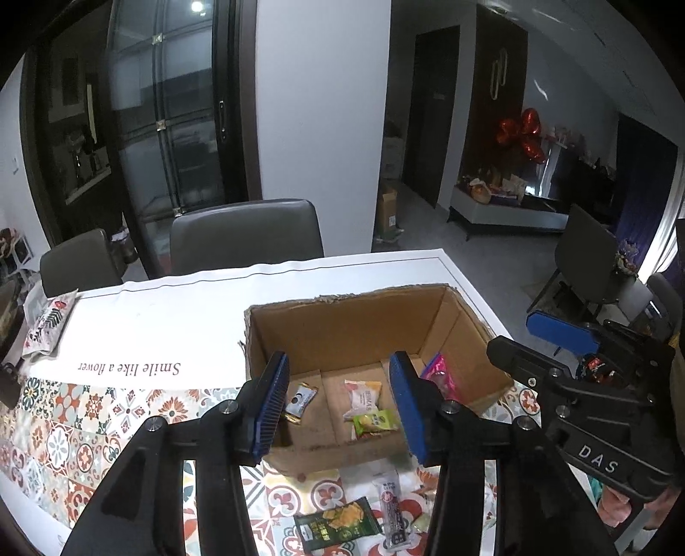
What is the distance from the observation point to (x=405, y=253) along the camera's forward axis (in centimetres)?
61.8

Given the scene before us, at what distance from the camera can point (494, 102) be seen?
1.56m

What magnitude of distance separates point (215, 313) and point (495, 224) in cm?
243.3

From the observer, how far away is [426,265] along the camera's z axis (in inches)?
23.03

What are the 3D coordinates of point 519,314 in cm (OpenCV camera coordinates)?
(120.8, 15.6, 146.9)

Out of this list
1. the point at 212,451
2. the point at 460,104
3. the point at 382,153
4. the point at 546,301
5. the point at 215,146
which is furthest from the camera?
the point at 382,153

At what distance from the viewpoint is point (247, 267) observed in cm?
55.1

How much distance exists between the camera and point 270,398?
88mm

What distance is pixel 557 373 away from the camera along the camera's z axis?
8.3 centimetres

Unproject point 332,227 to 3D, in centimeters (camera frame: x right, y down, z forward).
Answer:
(-4.0, -34.6, 140.3)

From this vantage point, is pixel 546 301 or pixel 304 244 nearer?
pixel 304 244

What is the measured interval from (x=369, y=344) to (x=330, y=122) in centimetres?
108.4

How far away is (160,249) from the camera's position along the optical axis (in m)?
1.36

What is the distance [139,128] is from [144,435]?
4.936 ft

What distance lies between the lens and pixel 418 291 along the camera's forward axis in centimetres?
28.8

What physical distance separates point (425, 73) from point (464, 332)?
3.24 m

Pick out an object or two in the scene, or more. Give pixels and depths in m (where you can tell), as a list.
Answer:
- pale orange-white pouch (363, 396): 0.316 m
- desk (171, 317): 0.436 m
- lime-green packet (377, 421): 0.285 m
- pink wrapper (439, 377)
- small white-gold sachet (302, 400)
- slim grey-black stick pack (392, 509): 0.213 m
